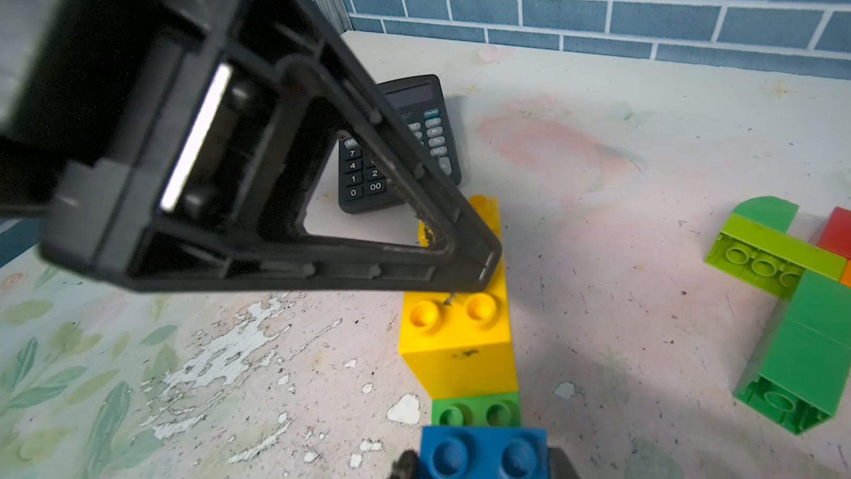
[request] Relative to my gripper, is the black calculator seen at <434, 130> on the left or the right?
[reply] left
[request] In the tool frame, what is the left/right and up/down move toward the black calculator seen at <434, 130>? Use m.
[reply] 0.045 left and 0.033 up
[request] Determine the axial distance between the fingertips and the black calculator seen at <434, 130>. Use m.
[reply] 0.330
